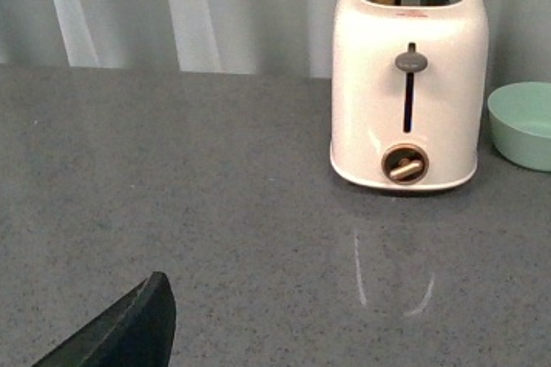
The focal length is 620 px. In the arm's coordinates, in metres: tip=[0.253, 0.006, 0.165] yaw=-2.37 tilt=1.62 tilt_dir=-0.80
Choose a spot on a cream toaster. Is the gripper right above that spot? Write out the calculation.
Cream toaster: pixel (409, 59)
Where the gripper would land: below the image
Error right in the image ≈ 0.031 m
Error up in the image ≈ 0.365 m
Image right, in the arm's axes = (cos(yaw), sin(yaw)) = (cos(-2.37), sin(-2.37)) = (-0.717, -0.697)
Image up, in the arm's axes = (-sin(yaw), cos(yaw)) = (0.697, -0.717)
Move = error right · image right + error up · image up = 0.031 · (-0.717, -0.697) + 0.365 · (0.697, -0.717) = (0.232, -0.283) m
Goal = tip + move = (0.253, 0.006) + (0.232, -0.283) = (0.485, -0.277) m
Length of the move = √(0.232² + (-0.283)²) = 0.366 m
Lined up (within 0.02 m)? 0.366 ≥ 0.02, so no
